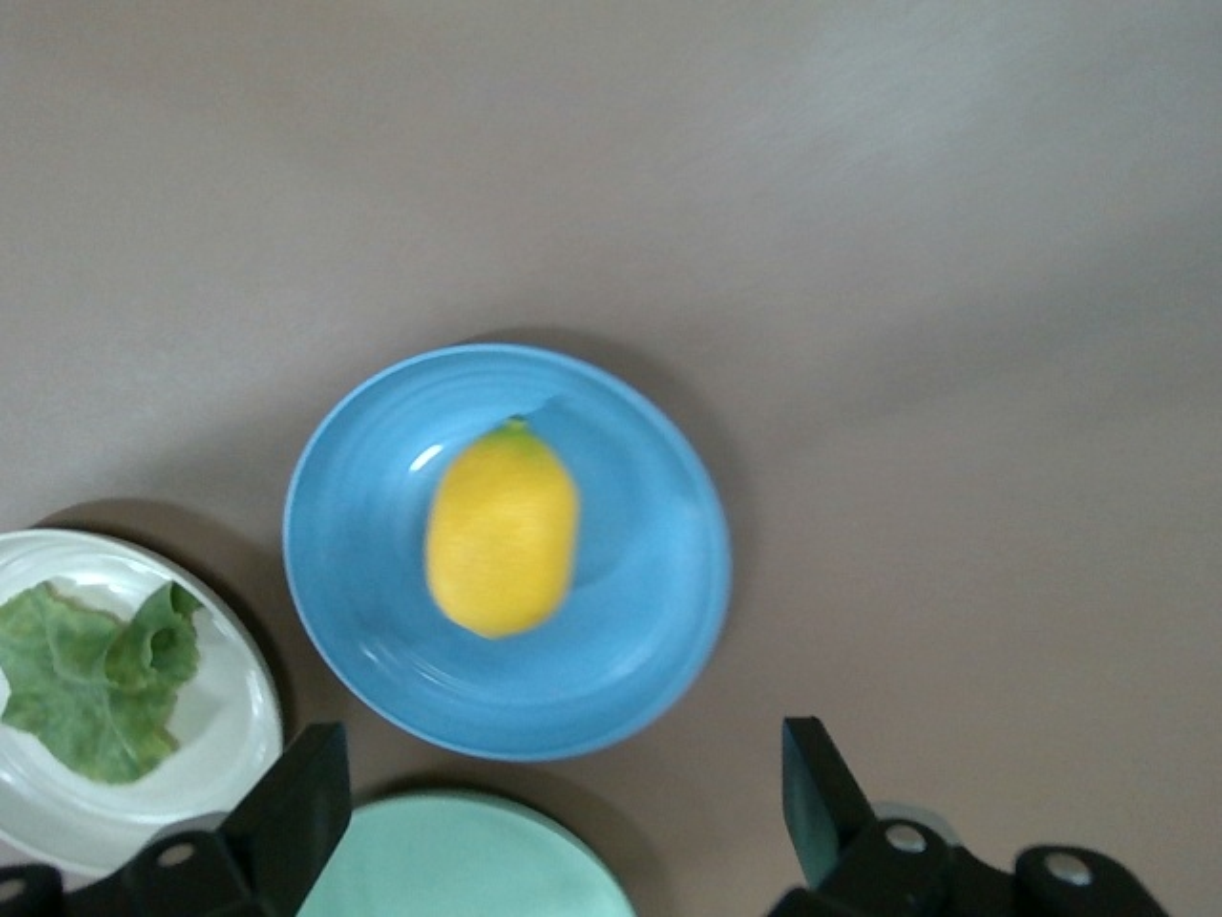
Suppose a detector swapped the horizontal pixel positions of the lemon and the leaf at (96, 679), with x growing rightward. Would the x-value it gives the leaf be too large or too small?
too large
If only a small patch of counter is free, is the blue plate at (562, 688) the worse one to put there rather than the lemon?
yes
Pulling the leaf toward the side edge of the photo it's farthest from: right or left?
right
At the same range, which of the blue plate at (562, 688) or the lemon would return more points to a depth camera?
the blue plate
Reading the image line by line, starting at the top like a page of text, which of the leaf or the lemon comes later?
the leaf
